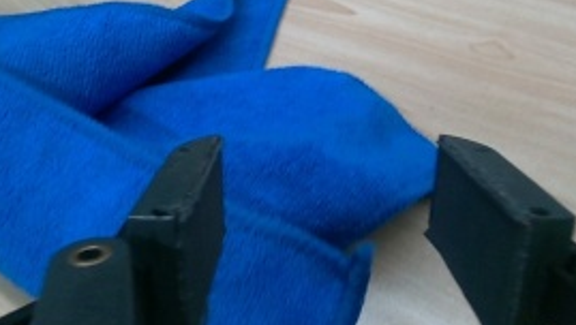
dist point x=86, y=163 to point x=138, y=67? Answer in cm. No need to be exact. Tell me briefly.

From point x=86, y=163 to point x=138, y=67 it is 6 centimetres.

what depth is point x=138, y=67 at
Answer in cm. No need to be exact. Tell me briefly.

The depth of point x=138, y=67 is 21 centimetres.

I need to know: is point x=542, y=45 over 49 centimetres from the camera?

no

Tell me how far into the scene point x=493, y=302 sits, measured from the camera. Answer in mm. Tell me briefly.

Looking through the camera, point x=493, y=302 is about 80 millimetres away.

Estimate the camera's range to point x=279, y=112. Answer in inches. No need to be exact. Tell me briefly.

In this image, the depth of point x=279, y=112 is roughly 8 inches.

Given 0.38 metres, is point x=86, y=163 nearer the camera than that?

yes

